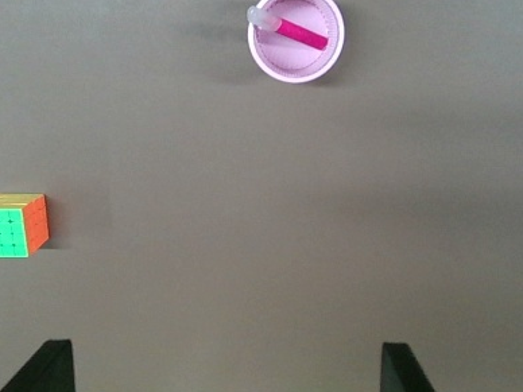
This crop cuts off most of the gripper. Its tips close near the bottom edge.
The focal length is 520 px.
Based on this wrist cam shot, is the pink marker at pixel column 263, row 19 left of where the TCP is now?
no
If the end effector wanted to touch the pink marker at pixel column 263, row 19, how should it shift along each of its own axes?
right 1.3 cm, up 17.7 cm, forward 32.6 cm
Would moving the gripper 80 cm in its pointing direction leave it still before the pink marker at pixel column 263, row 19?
no
